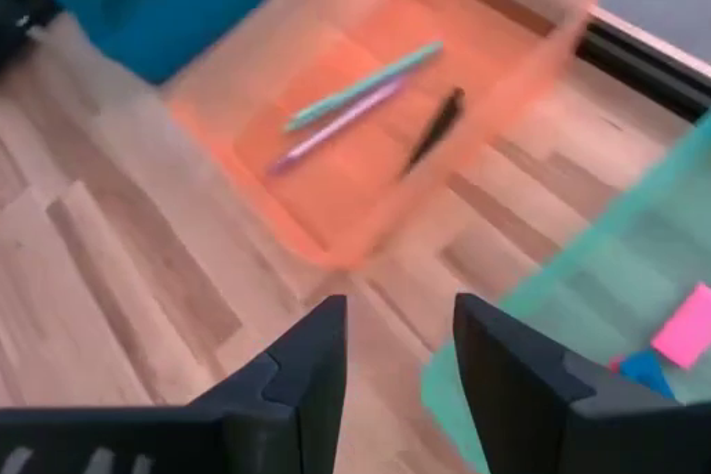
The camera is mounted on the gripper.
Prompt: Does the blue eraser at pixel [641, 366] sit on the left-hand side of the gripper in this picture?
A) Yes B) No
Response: B) No

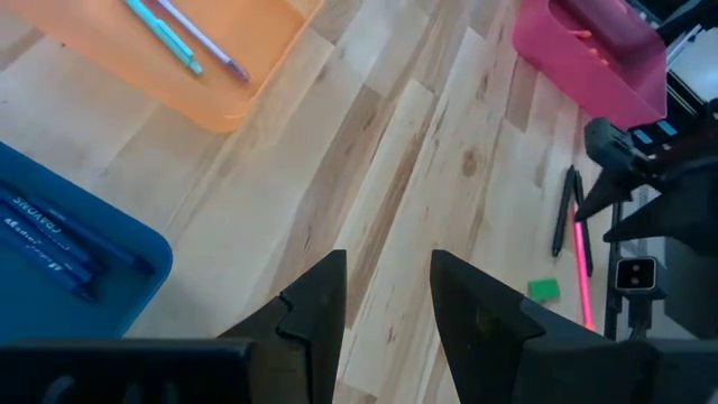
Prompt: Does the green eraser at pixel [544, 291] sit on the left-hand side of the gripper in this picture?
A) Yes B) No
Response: B) No

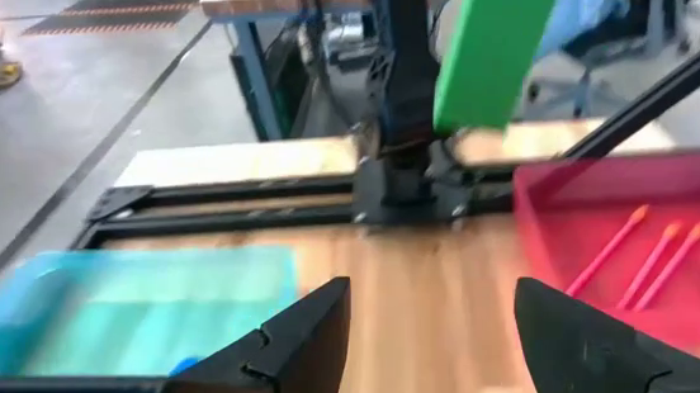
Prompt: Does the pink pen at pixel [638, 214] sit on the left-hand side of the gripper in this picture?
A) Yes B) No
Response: B) No

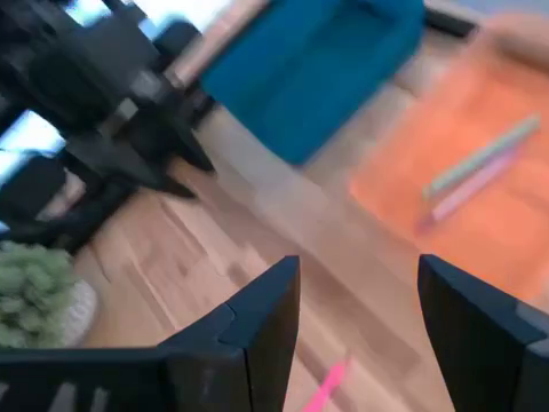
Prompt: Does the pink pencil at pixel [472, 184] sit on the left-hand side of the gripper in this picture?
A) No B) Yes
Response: A) No

